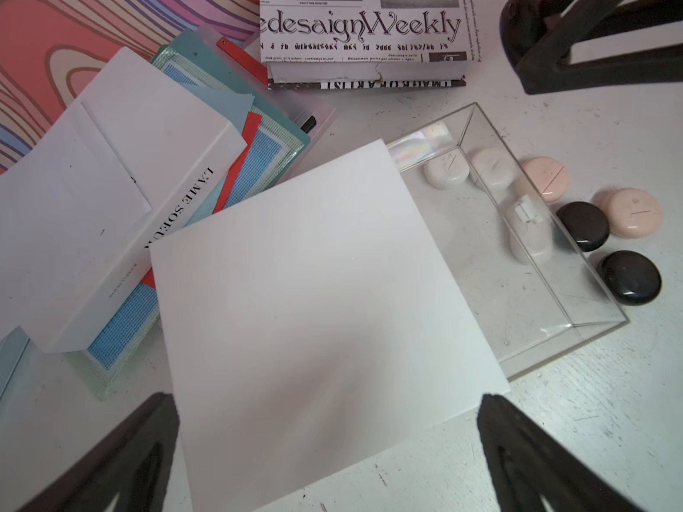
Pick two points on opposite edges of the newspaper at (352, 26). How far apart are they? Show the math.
True size ≈ 24.7 cm
Edge pixels: (260, 26), (476, 26)
Apparent size = 476 - 260 = 216 px
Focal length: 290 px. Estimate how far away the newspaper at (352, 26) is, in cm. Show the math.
Depth = focal length × true size / apparent size = 290 × 24.7 / 216 = 33.2 cm
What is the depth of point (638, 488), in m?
0.236
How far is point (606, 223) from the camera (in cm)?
28.6
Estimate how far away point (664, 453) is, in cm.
24.1
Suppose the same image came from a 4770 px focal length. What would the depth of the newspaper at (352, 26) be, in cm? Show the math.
Depth = focal length × true size / apparent size = 4770 × 24.7 / 216 = 545.5 cm
